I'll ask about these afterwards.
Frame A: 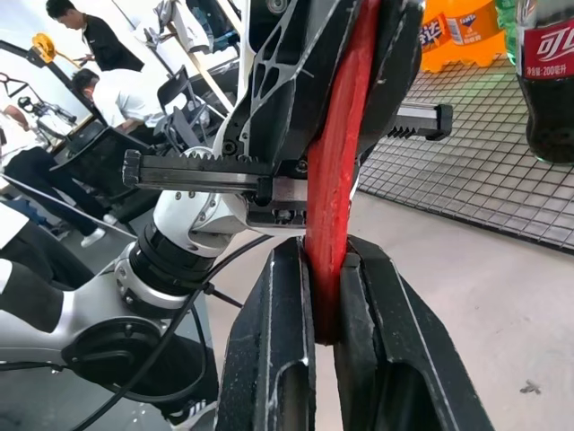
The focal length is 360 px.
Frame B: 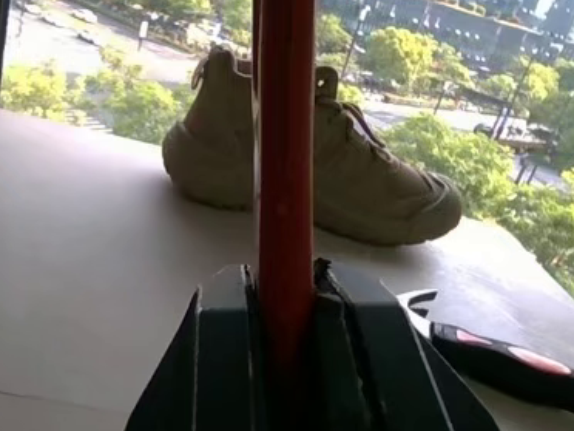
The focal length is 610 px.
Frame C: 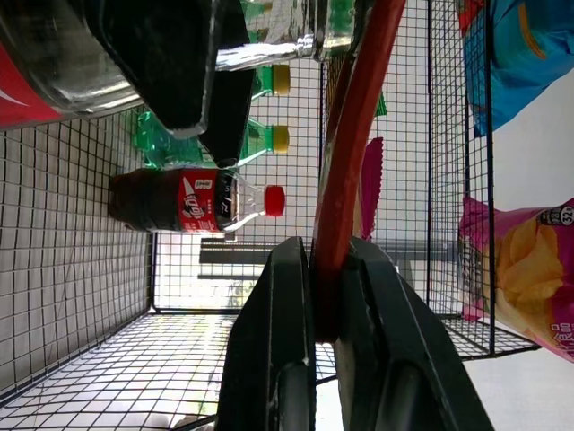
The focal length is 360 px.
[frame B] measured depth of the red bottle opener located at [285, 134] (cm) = 7.7
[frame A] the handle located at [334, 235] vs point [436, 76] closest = handle located at [334, 235]
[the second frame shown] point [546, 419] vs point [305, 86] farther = point [546, 419]
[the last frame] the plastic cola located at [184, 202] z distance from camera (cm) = 29.4
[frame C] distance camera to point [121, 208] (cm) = 29.8
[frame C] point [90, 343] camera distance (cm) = 27.5
